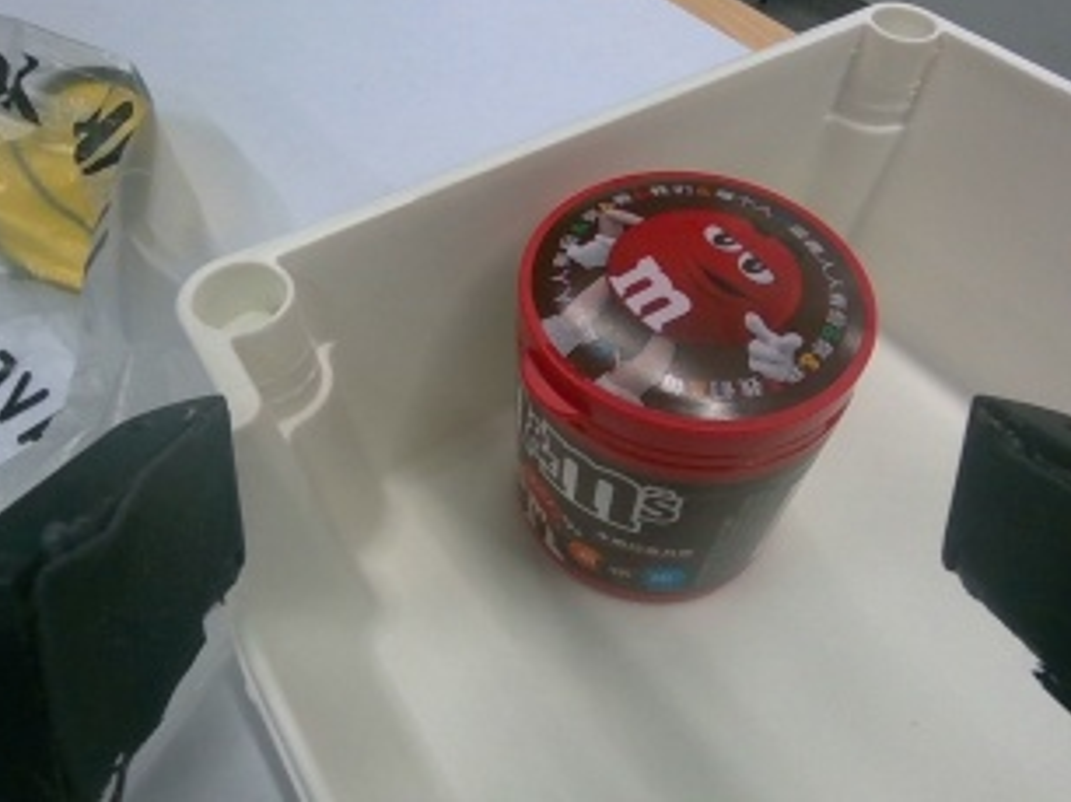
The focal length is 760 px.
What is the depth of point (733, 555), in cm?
16.0
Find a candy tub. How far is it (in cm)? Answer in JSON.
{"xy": [687, 383], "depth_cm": 12.3}
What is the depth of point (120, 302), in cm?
15.8
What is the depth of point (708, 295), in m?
0.132
